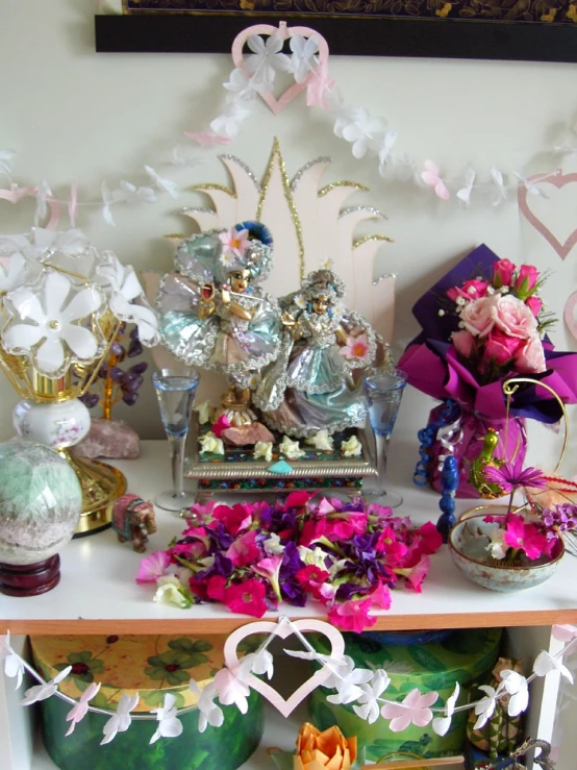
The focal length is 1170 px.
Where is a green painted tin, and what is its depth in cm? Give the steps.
Position in the image: (404, 678)
Edges: (317, 726), (498, 653)
Apparent size = √((498 − 317)² + (726 − 653)²) = 195 px
Actual size ≈ 21.9 cm
Distance from the camera = focal length × actual size / apparent size = 1170 × 21.9 / 195 = 131.4 cm
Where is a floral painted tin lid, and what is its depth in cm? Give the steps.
Position in the image: (132, 666)
Edges: (34, 662), (255, 647)
Apparent size = √((255 − 34)² + (662 − 647)²) = 222 px
Actual size ≈ 24.0 cm
Distance from the camera = focal length × actual size / apparent size = 1170 × 24.0 / 222 = 126.5 cm
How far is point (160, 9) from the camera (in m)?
1.357
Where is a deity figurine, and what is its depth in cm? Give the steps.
Position in the image: (223, 309)
Edges: (217, 230), (235, 426)
Apparent size = √((235 − 217)² + (426 − 230)²) = 197 px
Actual size ≈ 22.8 cm
Distance from the camera = focal length × actual size / apparent size = 1170 × 22.8 / 197 = 135.4 cm
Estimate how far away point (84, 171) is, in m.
1.418
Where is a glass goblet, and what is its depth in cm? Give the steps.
Position in the image: (176, 428)
Edges: (176, 370), (176, 511)
Apparent size = 511 − 370 = 141 px
Actual size ≈ 15.8 cm
Distance from the camera = focal length × actual size / apparent size = 1170 × 15.8 / 141 = 131.1 cm
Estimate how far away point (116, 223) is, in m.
1.434
